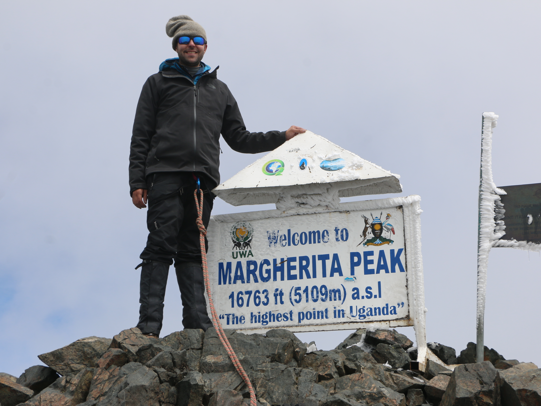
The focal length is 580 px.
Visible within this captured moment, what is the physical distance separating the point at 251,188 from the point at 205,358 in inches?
69.6

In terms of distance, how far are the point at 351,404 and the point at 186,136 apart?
2.59 metres

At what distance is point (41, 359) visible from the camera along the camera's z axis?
14.3 ft

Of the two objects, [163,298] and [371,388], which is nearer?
[371,388]

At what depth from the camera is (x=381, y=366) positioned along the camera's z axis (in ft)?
13.8

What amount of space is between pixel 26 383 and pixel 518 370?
3557mm

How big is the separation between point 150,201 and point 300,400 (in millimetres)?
2148

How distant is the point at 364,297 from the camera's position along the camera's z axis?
197 inches

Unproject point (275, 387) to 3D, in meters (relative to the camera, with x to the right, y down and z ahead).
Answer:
(0.03, 1.18, 3.74)

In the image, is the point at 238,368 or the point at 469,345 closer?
the point at 238,368

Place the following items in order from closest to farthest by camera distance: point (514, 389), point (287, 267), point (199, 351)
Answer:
1. point (514, 389)
2. point (199, 351)
3. point (287, 267)

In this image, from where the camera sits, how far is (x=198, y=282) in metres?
5.05

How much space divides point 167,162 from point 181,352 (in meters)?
1.62

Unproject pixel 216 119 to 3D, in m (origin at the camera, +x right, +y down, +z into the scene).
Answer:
(-0.48, -0.75, 5.27)

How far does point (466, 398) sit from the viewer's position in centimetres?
347

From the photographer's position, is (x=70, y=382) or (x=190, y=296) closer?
(x=70, y=382)

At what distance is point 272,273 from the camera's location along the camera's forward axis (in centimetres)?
525

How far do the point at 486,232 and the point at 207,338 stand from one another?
2437 millimetres

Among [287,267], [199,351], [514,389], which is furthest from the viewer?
[287,267]

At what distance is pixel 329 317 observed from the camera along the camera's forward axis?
5.03 m

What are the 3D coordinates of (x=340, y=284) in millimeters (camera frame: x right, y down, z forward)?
(605, 708, 5073)

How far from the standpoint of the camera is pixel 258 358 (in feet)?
13.2

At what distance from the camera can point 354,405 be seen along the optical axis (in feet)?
11.2
